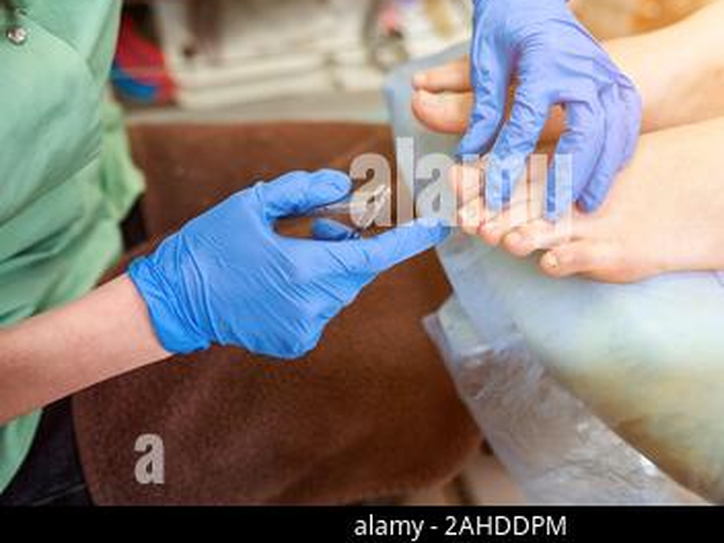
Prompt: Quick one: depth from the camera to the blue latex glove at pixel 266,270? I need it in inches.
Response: It's 24.9 inches away.

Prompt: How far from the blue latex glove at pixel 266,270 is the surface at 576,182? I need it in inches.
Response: Straight line: 7.9 inches.

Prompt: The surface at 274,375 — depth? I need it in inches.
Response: The surface at 274,375 sits about 28.7 inches away.

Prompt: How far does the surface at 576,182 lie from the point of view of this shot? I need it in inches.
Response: I'd say 26.0 inches.

